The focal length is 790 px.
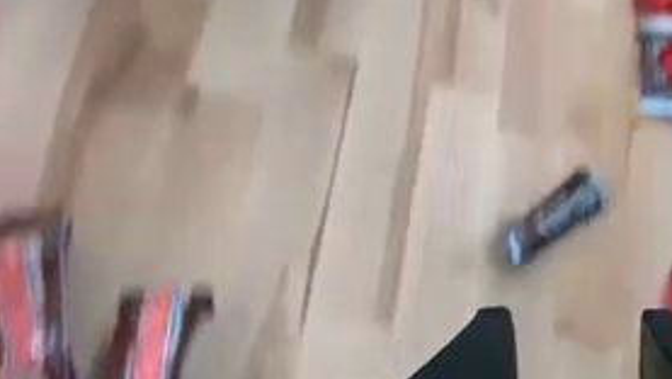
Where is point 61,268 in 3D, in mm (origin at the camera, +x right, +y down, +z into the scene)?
(-116, 35, 376)

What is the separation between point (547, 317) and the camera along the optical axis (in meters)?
0.417

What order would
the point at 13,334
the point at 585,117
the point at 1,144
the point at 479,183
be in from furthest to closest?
the point at 585,117 → the point at 479,183 → the point at 1,144 → the point at 13,334

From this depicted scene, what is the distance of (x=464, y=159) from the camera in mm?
455

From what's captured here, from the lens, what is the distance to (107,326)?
38.5cm

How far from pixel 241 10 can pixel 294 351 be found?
0.202 meters

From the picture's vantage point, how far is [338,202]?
43.0 centimetres

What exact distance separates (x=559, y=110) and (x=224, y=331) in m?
0.241

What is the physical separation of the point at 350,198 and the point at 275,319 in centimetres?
7.8

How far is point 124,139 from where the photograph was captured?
0.430 metres

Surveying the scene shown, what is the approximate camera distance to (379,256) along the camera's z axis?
42.0 centimetres

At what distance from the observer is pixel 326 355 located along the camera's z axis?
0.393 m

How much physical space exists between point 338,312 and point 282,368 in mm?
39

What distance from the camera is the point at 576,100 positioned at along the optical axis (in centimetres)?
48.6

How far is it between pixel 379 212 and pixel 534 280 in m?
0.094

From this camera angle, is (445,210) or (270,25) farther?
(270,25)

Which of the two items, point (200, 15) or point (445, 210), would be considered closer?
point (445, 210)

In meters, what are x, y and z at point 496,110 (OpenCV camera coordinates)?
(0.098, -0.048, 0.473)

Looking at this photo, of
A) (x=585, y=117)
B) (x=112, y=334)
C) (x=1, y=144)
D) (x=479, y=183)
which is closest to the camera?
(x=112, y=334)

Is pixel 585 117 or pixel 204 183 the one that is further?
pixel 585 117

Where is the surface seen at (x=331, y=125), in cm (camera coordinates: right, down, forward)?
(-0.1, -3.6, 45.1)

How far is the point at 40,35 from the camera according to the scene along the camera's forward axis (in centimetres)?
44.9

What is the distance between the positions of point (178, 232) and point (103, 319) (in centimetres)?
5.3
